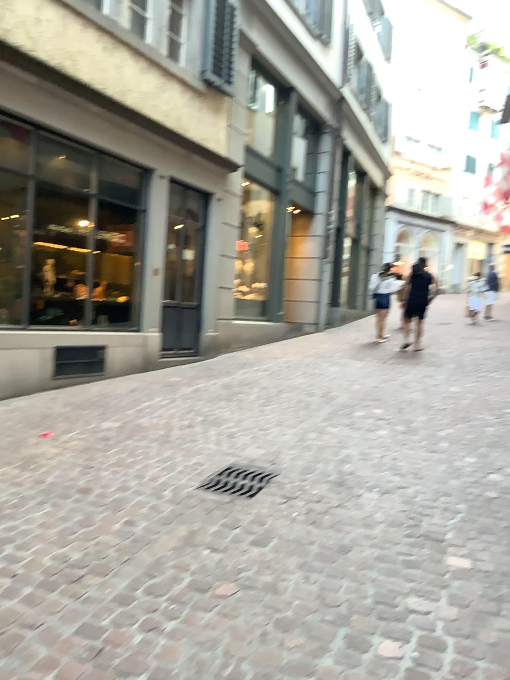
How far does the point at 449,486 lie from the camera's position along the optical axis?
3.49m

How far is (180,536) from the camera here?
107 inches

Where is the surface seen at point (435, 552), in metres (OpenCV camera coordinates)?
(0.85, 1.02, 2.64)

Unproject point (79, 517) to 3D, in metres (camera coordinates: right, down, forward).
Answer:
(-0.89, 0.94, 2.88)

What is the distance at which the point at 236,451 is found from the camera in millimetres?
4020

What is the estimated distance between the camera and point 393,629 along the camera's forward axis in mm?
2051

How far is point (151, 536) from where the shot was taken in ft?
8.91

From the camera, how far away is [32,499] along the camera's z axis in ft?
10.0

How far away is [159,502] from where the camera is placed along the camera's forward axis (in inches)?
123

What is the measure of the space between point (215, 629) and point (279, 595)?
12.8 inches

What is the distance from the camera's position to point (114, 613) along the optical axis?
6.94 feet

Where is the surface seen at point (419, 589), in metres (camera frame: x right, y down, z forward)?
(0.68, 1.05, 2.31)

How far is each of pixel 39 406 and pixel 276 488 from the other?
254cm

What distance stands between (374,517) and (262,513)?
59 cm

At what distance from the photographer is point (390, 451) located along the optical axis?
13.5 ft
